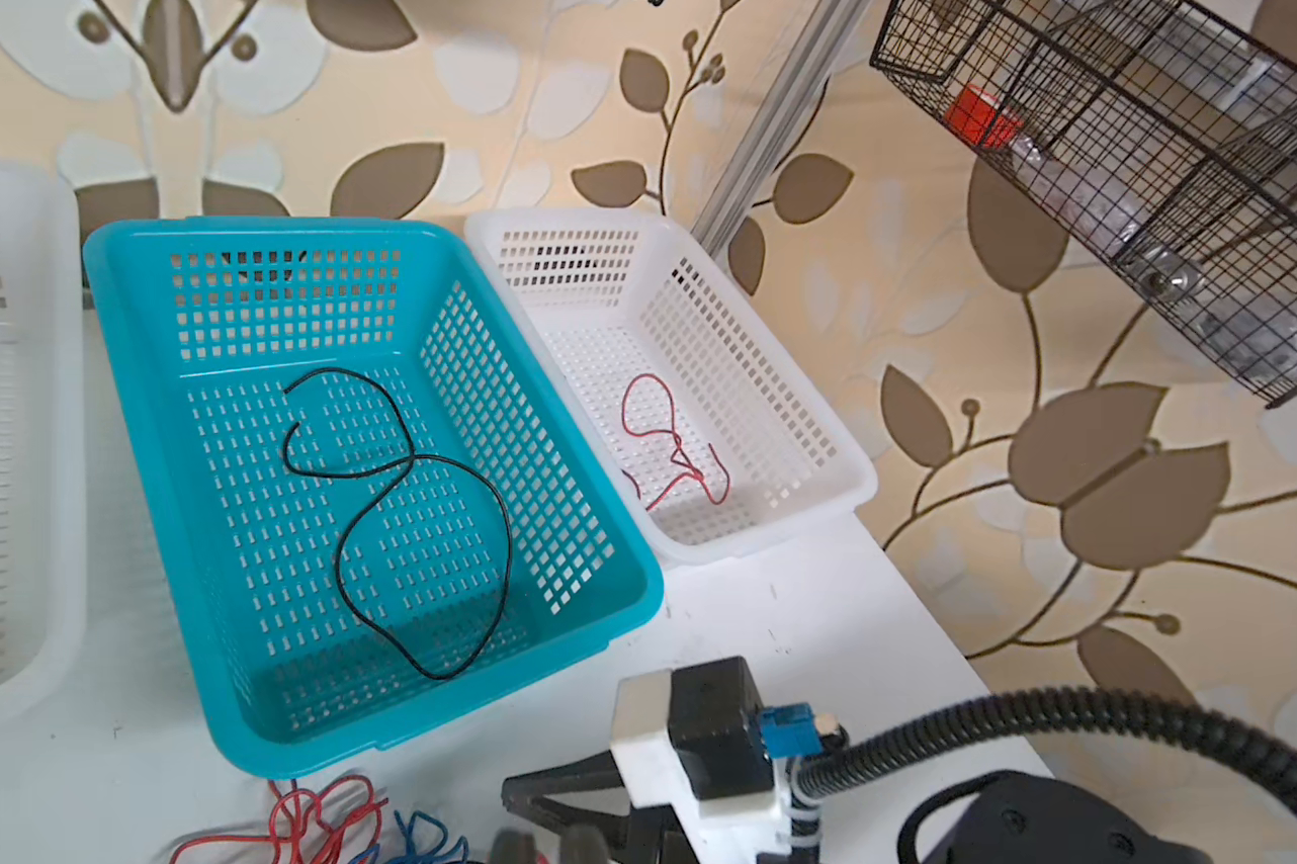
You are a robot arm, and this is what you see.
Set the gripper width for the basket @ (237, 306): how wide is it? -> 258 mm.
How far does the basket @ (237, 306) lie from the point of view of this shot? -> 493 mm.
